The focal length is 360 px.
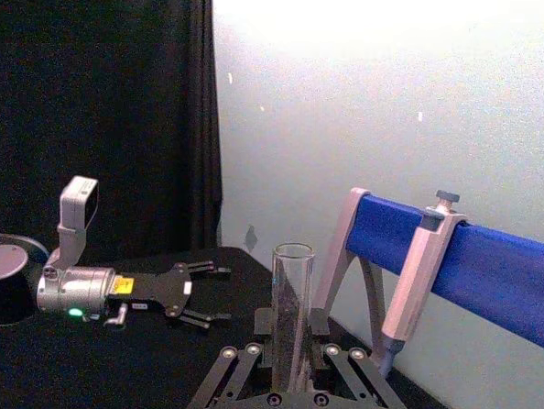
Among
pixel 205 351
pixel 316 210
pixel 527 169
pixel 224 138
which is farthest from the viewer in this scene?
pixel 224 138

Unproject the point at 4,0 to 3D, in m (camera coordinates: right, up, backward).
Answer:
(-0.602, 0.458, -0.808)

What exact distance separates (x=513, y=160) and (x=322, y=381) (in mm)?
351

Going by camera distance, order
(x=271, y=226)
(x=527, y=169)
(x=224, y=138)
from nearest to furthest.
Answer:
(x=527, y=169) → (x=271, y=226) → (x=224, y=138)

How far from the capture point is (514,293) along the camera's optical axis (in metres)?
0.27

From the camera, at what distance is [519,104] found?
14.24 inches

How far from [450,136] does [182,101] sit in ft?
2.67

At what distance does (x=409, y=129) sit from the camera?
1.585ft

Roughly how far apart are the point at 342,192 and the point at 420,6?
0.29 meters

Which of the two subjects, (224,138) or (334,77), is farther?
(224,138)

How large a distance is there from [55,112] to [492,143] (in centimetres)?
94.4

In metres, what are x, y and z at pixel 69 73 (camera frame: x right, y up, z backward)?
(-0.505, 0.325, -0.893)

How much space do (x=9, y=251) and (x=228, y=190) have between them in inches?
26.21

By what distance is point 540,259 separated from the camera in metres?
0.26

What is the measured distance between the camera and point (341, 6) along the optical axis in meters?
0.57

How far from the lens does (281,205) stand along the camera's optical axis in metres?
0.80

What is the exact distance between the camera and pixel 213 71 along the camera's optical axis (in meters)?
1.05

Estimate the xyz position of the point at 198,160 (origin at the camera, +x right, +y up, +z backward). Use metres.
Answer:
(-0.218, 0.129, -1.071)

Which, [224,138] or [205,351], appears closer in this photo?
[205,351]

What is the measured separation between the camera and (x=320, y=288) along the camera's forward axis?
445 mm

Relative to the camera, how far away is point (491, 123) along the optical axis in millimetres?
389

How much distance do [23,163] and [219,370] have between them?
3.200 feet

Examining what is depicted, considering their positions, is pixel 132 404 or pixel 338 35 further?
pixel 338 35
